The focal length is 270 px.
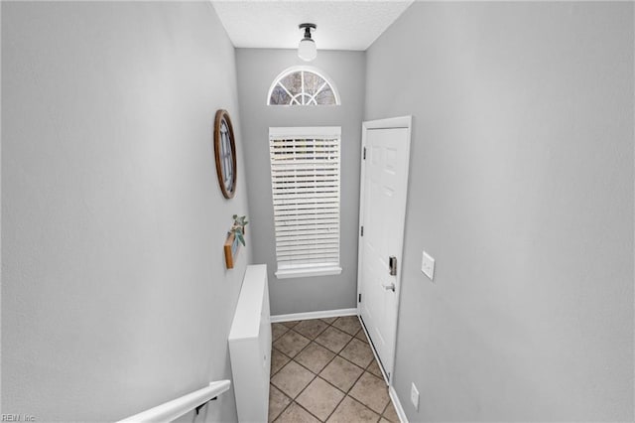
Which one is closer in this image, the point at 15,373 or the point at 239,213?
the point at 15,373

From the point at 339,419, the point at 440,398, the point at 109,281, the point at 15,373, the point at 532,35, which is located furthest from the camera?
the point at 339,419

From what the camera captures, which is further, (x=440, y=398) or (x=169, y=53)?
(x=440, y=398)

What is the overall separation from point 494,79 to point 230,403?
2.03 metres

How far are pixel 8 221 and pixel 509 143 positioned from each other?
1.23 meters

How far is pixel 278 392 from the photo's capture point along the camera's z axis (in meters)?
2.13

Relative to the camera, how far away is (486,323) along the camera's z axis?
3.50ft

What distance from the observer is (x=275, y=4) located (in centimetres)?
153

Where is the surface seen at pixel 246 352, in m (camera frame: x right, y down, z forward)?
(-0.41, 0.82, 1.59)

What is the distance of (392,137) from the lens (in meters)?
1.87

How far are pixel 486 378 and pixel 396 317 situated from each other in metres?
0.86

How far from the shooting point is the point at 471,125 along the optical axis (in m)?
1.09

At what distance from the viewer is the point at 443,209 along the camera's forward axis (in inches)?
51.9

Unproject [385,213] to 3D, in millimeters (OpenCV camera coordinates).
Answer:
(522, 19, 2094)

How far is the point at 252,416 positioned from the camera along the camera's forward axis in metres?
1.74

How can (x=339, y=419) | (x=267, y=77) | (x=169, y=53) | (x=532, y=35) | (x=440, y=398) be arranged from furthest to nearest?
(x=267, y=77), (x=339, y=419), (x=440, y=398), (x=169, y=53), (x=532, y=35)

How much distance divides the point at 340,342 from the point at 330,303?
431 millimetres

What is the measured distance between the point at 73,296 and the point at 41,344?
0.09 metres

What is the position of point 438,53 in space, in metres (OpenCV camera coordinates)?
(0.56, -0.74, 1.28)

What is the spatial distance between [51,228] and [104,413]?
0.41 meters

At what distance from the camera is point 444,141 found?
1.27 metres

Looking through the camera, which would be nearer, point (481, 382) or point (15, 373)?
point (15, 373)

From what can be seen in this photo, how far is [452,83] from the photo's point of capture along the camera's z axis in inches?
46.4
